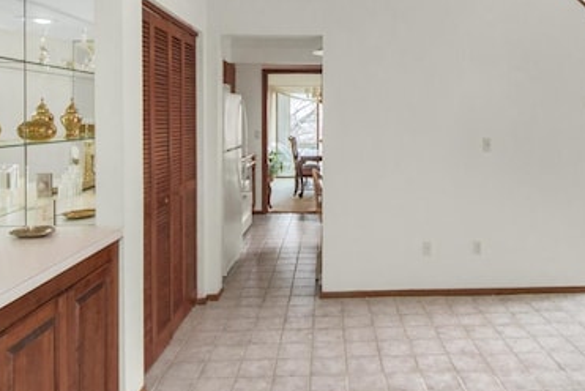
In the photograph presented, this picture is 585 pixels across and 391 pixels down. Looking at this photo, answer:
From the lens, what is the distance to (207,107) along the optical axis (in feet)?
14.0

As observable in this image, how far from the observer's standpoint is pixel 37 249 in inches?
88.1

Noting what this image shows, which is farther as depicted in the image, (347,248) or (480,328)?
(347,248)

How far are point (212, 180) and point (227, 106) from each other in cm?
74

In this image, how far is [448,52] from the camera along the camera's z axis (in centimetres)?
412

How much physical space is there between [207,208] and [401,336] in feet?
5.77

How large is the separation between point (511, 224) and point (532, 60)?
1.33 meters

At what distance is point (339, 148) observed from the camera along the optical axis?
423 cm

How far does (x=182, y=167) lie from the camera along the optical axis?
3841mm

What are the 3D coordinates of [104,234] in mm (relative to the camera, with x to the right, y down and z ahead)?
(-815, 161, 2536)

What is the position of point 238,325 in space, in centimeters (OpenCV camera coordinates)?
(-35, 88, 388)

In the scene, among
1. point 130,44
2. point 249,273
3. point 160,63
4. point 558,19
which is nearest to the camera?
point 130,44

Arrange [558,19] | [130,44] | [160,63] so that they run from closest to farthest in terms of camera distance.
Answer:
[130,44], [160,63], [558,19]

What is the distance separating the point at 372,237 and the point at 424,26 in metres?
1.72

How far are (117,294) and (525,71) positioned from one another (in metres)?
3.36

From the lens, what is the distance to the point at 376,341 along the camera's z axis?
11.6ft

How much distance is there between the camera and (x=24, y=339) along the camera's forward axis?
1.86 metres

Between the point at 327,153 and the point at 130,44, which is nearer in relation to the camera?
the point at 130,44

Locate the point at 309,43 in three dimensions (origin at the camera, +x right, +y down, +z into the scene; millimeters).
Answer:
(172, -1472, 5162)

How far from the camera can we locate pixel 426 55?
4.12 metres

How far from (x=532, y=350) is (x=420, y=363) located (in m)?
0.72

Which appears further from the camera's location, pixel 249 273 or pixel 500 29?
pixel 249 273

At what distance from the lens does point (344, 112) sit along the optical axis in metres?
4.19
